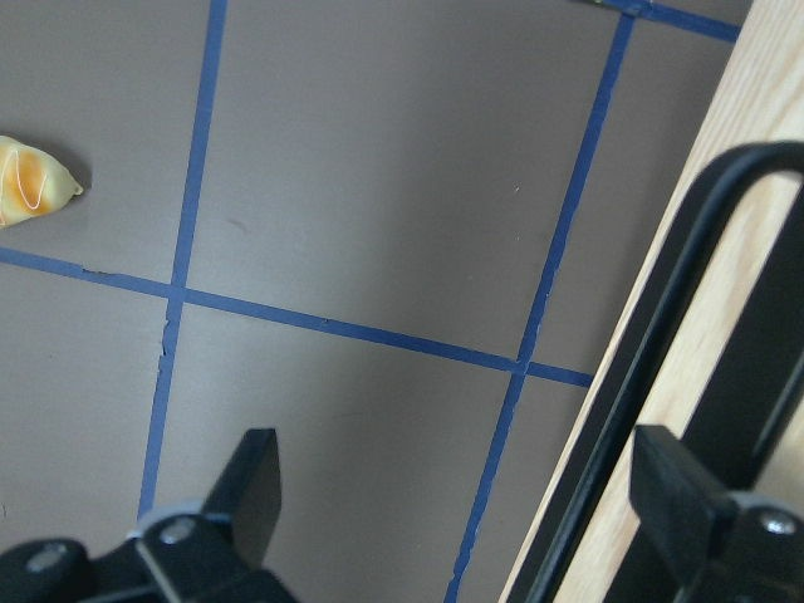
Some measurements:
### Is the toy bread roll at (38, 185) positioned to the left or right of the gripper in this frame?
left

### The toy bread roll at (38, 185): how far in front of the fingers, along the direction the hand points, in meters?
0.200

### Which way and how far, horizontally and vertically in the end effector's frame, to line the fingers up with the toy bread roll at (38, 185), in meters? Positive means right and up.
[-0.238, 0.066]

